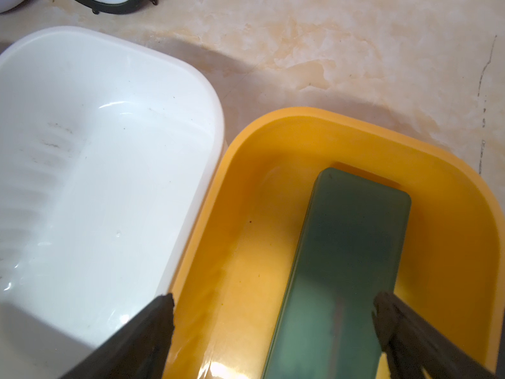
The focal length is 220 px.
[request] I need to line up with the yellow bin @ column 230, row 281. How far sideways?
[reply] left by 35 mm
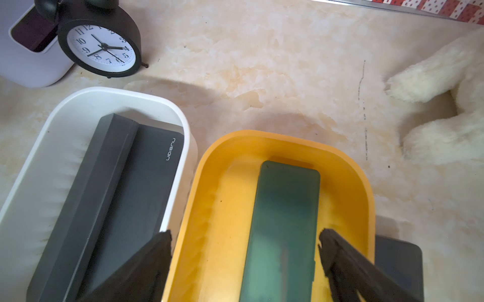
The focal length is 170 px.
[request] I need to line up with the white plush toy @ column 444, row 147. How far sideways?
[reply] right by 228 mm
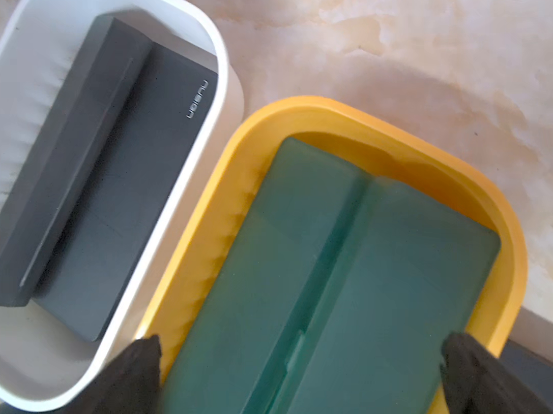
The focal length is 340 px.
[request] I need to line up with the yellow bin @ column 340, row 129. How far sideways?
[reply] right by 23 mm
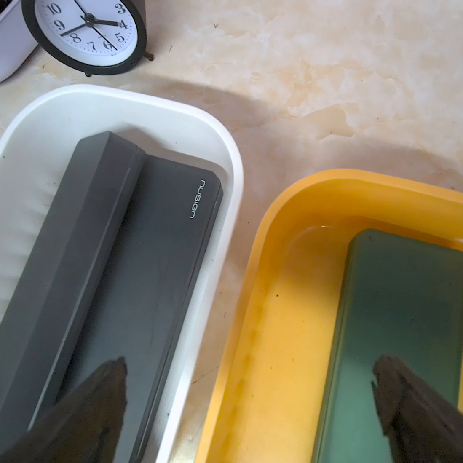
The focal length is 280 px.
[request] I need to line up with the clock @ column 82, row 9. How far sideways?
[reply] left by 131 mm
